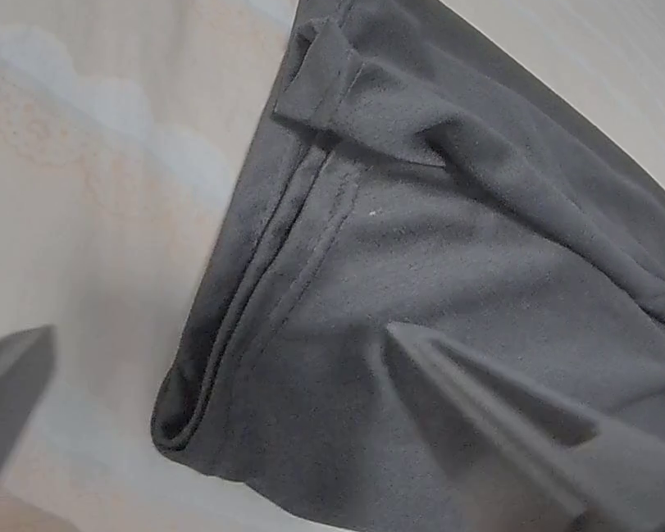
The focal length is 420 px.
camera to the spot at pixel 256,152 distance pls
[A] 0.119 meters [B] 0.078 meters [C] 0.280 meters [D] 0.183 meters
[A] 0.119 meters
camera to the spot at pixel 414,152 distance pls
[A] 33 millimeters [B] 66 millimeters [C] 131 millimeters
[C] 131 millimeters
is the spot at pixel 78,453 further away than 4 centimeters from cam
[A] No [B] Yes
[B] Yes
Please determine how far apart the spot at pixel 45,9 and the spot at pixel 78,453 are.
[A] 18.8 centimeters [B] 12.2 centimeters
[B] 12.2 centimeters
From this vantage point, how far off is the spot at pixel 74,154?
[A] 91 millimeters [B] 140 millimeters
[A] 91 millimeters
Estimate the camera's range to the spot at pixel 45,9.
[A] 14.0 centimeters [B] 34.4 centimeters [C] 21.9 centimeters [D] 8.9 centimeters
[D] 8.9 centimeters
